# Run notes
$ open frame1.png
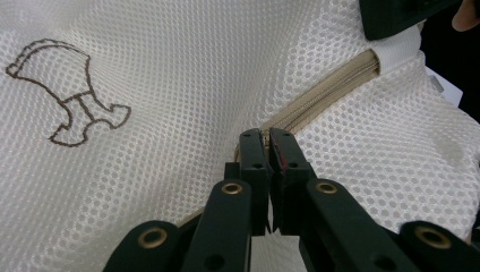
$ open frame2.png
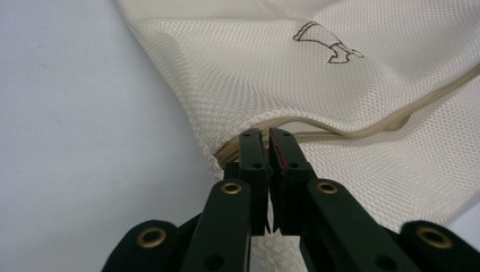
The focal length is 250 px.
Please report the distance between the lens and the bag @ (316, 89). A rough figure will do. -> 22 centimetres
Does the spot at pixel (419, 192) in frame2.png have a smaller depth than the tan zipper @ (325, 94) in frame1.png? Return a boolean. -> false
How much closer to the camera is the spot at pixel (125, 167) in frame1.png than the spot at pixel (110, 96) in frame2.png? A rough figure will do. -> 6 centimetres
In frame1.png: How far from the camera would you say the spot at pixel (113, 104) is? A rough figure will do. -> 16 centimetres
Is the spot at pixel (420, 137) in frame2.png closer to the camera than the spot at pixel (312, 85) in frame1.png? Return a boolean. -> false
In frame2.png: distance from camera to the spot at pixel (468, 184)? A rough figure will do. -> 19 centimetres
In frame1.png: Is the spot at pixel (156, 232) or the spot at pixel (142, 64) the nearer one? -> the spot at pixel (156, 232)
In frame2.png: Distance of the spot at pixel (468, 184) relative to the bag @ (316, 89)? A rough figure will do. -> 14 centimetres
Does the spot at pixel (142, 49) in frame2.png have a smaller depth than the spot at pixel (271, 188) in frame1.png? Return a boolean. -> false
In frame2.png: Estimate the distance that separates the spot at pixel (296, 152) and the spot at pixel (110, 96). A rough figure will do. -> 17 centimetres
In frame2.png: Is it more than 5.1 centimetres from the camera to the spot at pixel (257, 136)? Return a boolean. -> true
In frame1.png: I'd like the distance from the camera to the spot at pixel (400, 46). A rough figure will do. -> 13 centimetres
